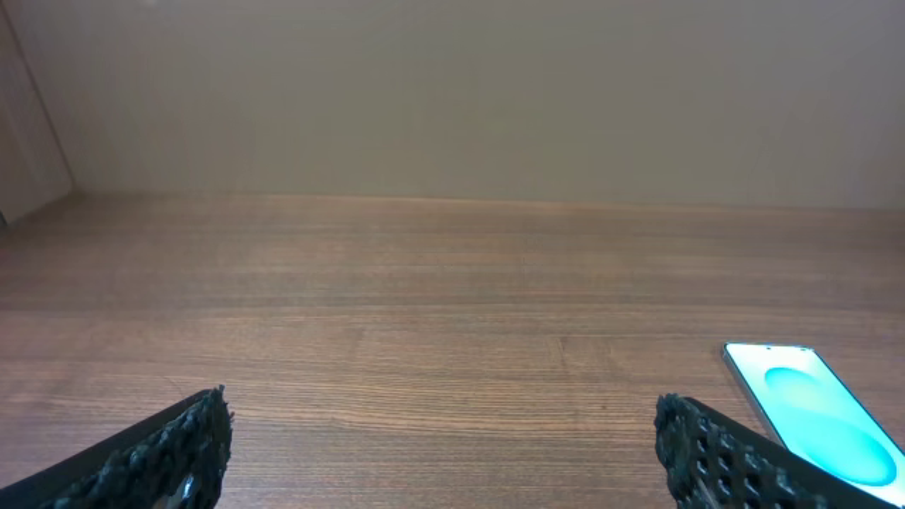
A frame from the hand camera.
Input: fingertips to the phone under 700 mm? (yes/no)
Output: Yes.
